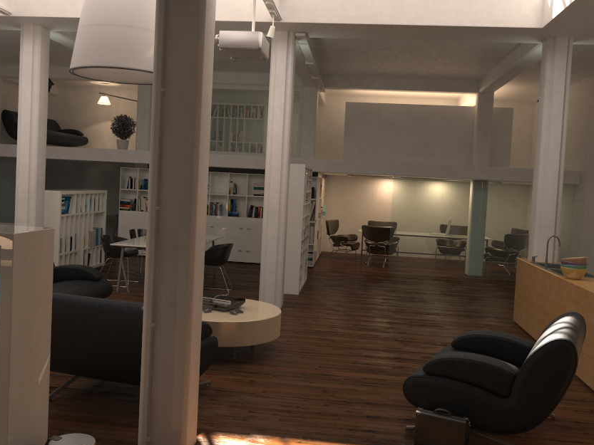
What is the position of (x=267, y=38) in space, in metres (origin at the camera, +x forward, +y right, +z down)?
(13.24, -0.63, -3.89)

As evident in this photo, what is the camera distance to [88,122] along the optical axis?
2229 centimetres

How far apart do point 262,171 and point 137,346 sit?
12.2 meters

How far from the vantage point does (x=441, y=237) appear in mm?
16941

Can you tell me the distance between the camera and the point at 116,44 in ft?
25.8

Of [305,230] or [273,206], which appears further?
[305,230]

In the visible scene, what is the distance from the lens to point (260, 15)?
10.5 meters

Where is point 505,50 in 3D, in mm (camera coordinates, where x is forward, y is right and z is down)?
(13390, 4420, -3638)

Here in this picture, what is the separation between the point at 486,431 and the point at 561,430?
1181 millimetres

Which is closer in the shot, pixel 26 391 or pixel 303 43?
pixel 26 391

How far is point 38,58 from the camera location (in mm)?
11694

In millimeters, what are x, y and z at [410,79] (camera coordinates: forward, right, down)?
(17246, 3093, -3915)

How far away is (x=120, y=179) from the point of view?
1775 centimetres

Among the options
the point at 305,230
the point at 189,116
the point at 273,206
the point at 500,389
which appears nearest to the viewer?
the point at 189,116

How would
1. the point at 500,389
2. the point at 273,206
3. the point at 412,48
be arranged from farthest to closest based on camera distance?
the point at 412,48 > the point at 273,206 > the point at 500,389

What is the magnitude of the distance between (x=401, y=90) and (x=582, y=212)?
565 cm

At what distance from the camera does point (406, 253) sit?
17.1m

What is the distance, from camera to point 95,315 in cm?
587

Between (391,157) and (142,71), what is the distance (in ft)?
36.1

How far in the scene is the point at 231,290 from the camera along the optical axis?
43.5 feet

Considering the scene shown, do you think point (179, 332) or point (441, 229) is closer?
point (179, 332)

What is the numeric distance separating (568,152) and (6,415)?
1628cm

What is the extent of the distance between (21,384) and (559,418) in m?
5.30
